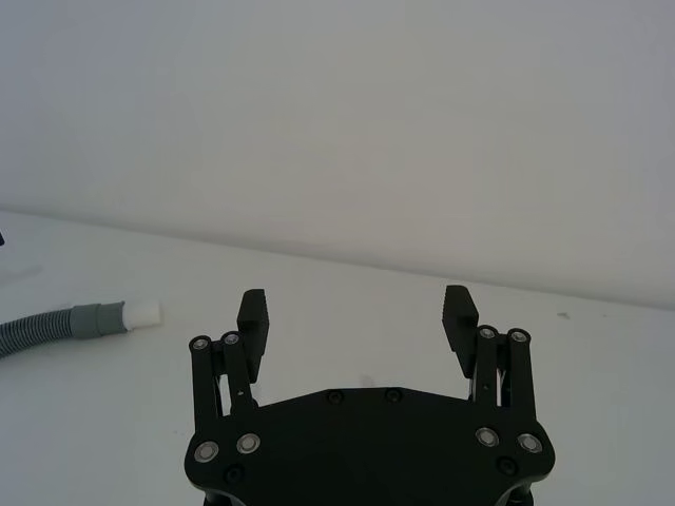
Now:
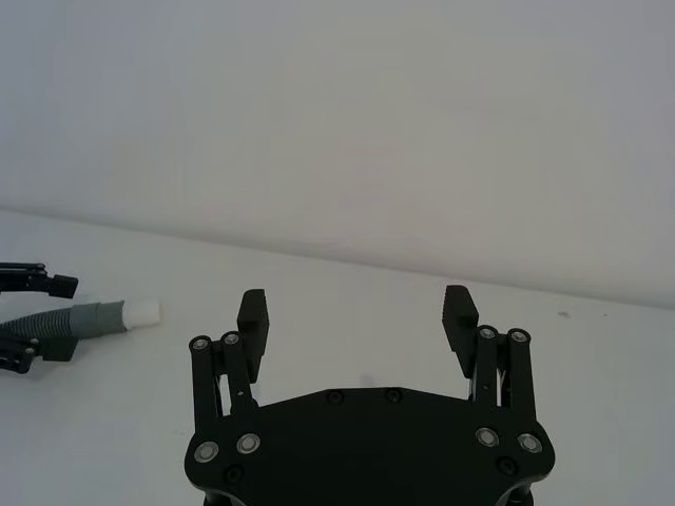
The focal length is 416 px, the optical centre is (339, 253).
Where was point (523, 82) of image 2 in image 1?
[522, 83]
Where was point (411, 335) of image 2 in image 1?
[411, 336]
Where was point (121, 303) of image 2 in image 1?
[121, 304]
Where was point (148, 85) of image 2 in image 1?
[147, 87]
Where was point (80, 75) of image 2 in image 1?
[80, 76]
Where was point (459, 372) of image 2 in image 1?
[459, 372]
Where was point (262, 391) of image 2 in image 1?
[261, 391]
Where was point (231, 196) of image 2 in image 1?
[231, 197]
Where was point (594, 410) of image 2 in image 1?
[593, 410]
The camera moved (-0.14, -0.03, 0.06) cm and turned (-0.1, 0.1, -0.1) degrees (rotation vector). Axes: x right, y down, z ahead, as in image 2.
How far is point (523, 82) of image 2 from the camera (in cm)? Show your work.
Match in image 1: (522, 83)
Lens distortion: small
With the camera's turn undone = (522, 83) rotated by (0.1, -0.1, 0.1) degrees = (522, 83)
Shift in x = 522 − 523 = -1 px, too small to triangulate
Depth by eye ≈ 33.9 cm
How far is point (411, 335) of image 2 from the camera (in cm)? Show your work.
Match in image 1: (411, 336)
Lens distortion: small
With the camera's turn undone = (411, 336) rotated by (0.1, -0.1, 0.1) degrees = (410, 335)
Shift in x = 410 − 411 = -1 px, too small to triangulate
Depth by eye ≈ 35.6 cm
